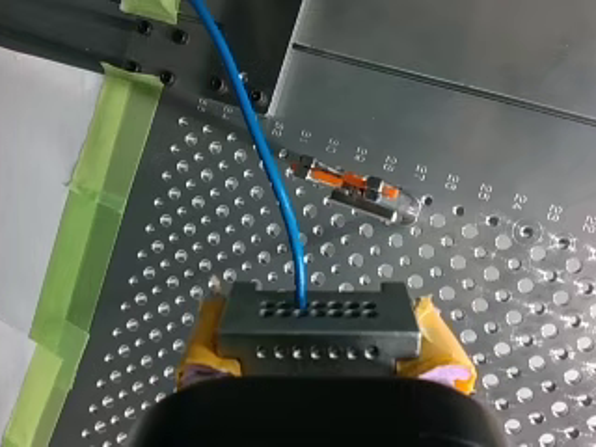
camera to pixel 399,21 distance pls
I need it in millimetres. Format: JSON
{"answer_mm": 354}

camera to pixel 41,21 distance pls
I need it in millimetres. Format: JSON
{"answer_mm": 451}

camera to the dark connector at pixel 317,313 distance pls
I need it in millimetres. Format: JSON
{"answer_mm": 127}

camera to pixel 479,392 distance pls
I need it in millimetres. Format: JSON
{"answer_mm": 330}

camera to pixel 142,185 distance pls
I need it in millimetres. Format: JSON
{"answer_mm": 408}

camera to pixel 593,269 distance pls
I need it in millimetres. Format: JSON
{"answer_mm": 314}

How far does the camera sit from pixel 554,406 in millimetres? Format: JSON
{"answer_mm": 318}

